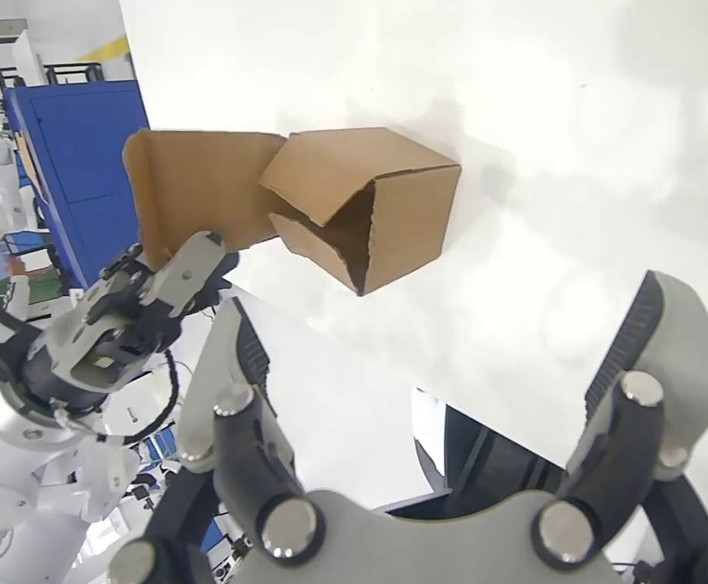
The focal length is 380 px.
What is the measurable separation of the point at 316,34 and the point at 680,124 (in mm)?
275

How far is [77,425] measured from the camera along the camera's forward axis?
0.886ft

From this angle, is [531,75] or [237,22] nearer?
[531,75]

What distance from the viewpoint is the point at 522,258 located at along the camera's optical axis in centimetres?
23.4

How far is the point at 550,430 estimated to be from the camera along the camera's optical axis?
0.888 ft

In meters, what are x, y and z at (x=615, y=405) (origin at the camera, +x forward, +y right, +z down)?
(0.068, 0.053, 0.023)

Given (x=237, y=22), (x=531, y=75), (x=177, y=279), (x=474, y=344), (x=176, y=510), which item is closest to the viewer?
(x=176, y=510)

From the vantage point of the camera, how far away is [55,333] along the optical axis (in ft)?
0.86

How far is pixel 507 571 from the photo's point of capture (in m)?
0.05

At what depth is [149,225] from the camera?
23.0cm

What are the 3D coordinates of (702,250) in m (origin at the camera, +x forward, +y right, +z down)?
(0.156, 0.173, -0.020)

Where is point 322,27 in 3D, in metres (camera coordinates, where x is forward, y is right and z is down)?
(0.295, -0.025, -0.212)

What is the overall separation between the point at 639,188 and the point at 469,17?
140mm

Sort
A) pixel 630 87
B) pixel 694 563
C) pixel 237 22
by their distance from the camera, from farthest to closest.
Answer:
pixel 237 22 > pixel 630 87 > pixel 694 563

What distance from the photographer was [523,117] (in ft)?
0.66

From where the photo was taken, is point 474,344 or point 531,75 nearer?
point 531,75

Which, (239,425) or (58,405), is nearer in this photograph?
(239,425)

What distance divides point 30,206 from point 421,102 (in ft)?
7.59

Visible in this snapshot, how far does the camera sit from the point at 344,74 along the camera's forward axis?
0.970ft

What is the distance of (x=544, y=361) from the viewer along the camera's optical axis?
250 mm

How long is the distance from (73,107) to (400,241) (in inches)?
48.31

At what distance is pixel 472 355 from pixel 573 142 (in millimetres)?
180

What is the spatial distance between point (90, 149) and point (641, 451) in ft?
4.57
